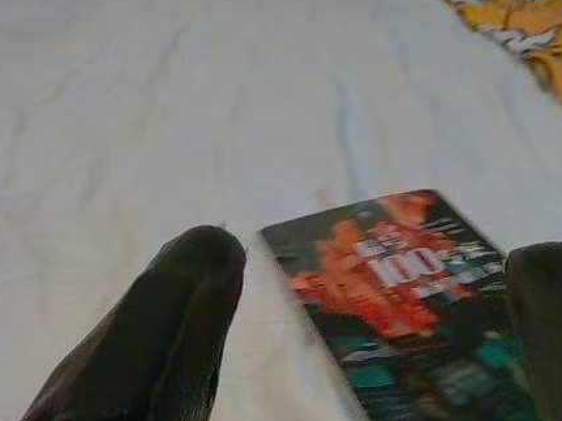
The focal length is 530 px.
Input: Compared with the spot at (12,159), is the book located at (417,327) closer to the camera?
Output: Yes
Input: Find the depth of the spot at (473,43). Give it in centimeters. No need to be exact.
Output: About 74 cm.
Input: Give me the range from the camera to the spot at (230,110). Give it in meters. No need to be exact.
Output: It's roughly 0.53 m from the lens.
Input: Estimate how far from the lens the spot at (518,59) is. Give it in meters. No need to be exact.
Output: 0.70 m from the camera.
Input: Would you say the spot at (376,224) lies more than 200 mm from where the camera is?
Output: Yes
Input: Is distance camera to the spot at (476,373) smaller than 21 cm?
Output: No
